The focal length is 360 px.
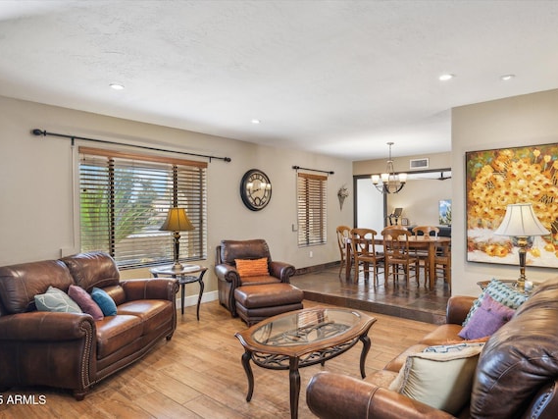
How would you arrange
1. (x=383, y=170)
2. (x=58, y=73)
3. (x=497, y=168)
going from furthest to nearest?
(x=383, y=170) → (x=497, y=168) → (x=58, y=73)

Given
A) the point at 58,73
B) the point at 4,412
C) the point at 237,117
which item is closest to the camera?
the point at 4,412

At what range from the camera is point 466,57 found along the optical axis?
2726 millimetres

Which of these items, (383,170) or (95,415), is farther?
(383,170)

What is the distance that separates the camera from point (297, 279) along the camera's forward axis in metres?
6.54

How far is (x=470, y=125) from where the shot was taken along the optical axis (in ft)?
12.9

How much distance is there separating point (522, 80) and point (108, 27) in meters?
3.43

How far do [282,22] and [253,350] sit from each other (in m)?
2.09

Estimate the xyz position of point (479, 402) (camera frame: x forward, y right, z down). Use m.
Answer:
(1.18, 0.68, 0.65)

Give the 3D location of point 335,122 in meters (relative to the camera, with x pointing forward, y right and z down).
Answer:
(4.76, 0.77, -1.17)

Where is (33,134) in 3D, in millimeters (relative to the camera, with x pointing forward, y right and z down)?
(3754, -2525, -769)

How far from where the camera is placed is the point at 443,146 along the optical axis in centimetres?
649

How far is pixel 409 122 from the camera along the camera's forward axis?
4.73 metres

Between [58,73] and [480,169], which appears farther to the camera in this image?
[480,169]

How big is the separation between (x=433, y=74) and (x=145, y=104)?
2.92 metres

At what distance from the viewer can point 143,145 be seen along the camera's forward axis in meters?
4.67

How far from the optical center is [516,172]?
3.59 meters

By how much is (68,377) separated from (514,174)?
4.34 meters

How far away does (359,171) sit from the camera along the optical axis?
8299 mm

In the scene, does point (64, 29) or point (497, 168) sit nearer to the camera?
point (64, 29)

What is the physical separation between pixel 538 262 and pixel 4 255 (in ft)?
17.3

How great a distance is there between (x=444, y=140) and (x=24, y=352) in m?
6.12

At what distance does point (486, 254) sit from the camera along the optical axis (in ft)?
12.4
